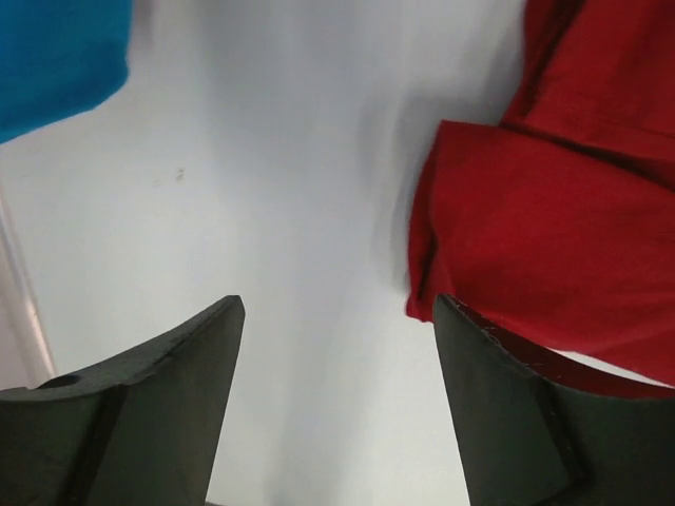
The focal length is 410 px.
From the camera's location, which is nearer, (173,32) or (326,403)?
(173,32)

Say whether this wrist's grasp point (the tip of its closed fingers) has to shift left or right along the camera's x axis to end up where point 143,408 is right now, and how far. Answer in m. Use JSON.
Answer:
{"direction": "left", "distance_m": 0.035}

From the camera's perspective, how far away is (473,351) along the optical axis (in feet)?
0.351

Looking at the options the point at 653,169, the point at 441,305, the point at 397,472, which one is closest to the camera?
the point at 441,305

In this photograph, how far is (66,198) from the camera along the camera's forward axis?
0.234 metres

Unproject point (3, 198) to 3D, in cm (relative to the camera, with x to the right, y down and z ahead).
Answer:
(-19.8, -3.4, 23.9)

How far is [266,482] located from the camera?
35.8 centimetres

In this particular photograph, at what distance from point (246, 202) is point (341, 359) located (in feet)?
0.385

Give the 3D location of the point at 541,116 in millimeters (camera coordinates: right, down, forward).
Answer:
(82, -58, 168)

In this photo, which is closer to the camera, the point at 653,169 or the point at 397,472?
the point at 653,169

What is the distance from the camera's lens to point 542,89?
16.4cm

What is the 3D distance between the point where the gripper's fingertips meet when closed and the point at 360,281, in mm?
82

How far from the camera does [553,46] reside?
15.9 centimetres

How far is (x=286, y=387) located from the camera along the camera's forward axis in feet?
0.943

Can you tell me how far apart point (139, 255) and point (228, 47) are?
0.438ft

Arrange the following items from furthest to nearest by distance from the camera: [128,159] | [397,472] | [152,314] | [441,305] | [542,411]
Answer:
[397,472], [152,314], [128,159], [441,305], [542,411]

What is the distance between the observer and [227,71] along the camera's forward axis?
18.6 centimetres

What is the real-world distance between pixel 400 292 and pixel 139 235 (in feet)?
0.506

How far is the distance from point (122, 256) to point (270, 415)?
155mm

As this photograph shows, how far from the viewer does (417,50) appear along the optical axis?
171 mm

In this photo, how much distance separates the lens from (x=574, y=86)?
16.1cm

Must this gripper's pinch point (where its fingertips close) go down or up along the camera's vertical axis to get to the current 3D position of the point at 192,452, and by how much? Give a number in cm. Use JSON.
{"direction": "down", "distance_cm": 3.0}

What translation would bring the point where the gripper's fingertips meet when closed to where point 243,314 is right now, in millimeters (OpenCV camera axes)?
(-34, 4, 3)

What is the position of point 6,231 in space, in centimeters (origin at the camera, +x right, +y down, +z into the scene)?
(-20.7, -1.5, 25.2)

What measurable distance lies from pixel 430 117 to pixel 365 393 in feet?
0.602

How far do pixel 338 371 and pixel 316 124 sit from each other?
15.9 cm

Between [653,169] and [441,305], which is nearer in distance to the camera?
[441,305]
